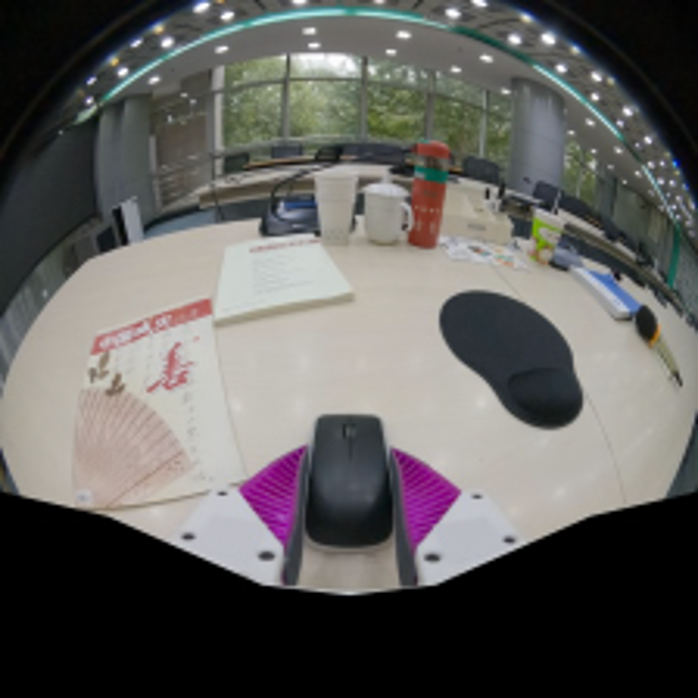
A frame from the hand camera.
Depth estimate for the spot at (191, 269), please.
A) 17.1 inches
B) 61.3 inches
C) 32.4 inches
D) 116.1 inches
A
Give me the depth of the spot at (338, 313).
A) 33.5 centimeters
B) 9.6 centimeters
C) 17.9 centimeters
A
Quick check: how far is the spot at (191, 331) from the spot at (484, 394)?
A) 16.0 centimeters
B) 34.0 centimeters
B
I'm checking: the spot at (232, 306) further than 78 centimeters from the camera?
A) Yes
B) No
B
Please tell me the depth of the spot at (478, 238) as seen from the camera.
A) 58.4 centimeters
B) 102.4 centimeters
A
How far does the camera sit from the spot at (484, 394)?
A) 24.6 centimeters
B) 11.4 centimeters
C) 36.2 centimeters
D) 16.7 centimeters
A
